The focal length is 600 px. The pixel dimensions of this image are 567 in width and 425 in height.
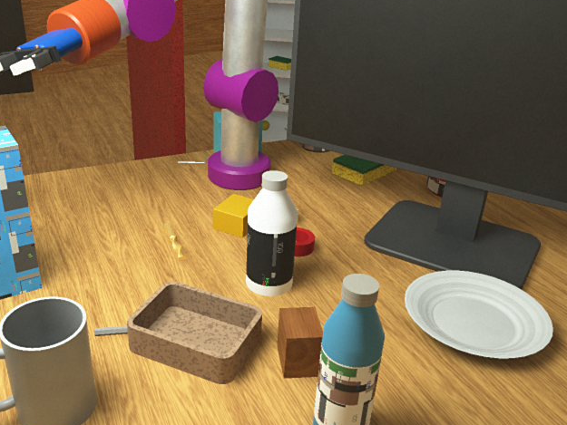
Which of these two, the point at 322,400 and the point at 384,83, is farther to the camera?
the point at 384,83

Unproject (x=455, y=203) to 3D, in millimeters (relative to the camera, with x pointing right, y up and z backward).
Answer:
(245, 13, -880)

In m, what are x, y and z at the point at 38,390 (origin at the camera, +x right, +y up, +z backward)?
(-0.217, -0.158, -0.521)

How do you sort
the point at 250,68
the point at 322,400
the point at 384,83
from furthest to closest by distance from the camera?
the point at 250,68
the point at 384,83
the point at 322,400

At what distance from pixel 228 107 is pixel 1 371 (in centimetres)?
53.0

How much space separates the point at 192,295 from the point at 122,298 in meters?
0.099

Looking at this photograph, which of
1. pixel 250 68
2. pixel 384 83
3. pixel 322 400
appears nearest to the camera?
pixel 322 400

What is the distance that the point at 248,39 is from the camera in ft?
3.030

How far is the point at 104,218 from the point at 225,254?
210mm

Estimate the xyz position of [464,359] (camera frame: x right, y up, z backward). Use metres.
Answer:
(0.199, -0.163, -0.683)

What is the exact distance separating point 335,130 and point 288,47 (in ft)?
6.704

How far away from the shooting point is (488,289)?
30.85 inches

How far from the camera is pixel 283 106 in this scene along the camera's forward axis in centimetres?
283.0

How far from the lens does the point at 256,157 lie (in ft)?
3.393

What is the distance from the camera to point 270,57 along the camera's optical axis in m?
2.886

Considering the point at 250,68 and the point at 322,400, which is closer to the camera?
the point at 322,400

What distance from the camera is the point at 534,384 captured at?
65.6 cm

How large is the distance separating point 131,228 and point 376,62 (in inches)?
16.73

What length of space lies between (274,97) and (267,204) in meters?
0.328

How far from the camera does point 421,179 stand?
1096 mm

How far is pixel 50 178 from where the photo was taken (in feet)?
3.356

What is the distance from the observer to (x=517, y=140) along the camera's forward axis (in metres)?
0.793
